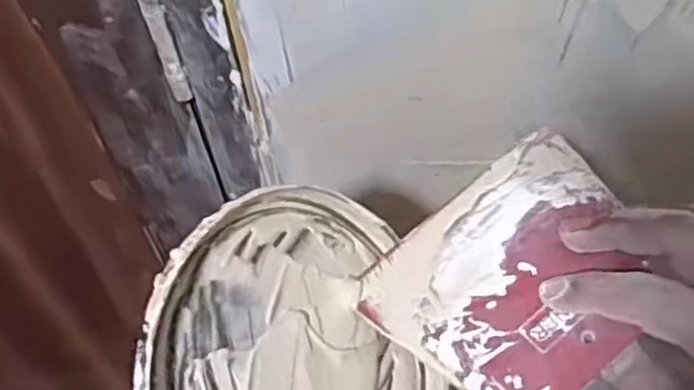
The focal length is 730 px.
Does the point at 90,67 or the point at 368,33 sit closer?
the point at 368,33

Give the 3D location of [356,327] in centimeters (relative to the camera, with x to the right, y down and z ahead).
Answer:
(0.5, 6.0, 32.9)

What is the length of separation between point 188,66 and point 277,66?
2.08 inches

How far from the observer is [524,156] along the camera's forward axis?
13.44 inches

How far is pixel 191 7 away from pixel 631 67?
0.25 metres

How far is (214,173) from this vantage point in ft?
1.75

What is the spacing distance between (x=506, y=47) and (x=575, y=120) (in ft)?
0.23

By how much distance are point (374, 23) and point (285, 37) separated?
0.170 ft

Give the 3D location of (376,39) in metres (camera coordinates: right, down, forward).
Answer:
(0.018, -0.088, 0.419)

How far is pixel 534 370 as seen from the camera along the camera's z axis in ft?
0.94

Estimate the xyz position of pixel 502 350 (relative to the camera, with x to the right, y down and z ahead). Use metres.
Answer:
(0.064, 0.064, 0.295)

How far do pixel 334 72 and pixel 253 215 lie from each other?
0.512 ft

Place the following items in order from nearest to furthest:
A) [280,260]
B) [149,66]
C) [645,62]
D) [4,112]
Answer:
[280,260] → [645,62] → [149,66] → [4,112]

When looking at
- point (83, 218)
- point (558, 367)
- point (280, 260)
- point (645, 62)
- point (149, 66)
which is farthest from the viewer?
point (83, 218)

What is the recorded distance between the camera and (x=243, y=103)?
46.7 centimetres

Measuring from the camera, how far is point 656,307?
272 millimetres

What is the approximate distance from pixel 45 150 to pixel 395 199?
1.820 feet

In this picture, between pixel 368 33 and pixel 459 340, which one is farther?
pixel 368 33

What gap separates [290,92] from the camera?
45.4cm

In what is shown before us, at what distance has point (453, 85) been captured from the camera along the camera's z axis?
0.44m

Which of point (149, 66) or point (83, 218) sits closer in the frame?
point (149, 66)

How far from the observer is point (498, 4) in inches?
15.24

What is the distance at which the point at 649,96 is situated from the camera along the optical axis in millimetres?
424
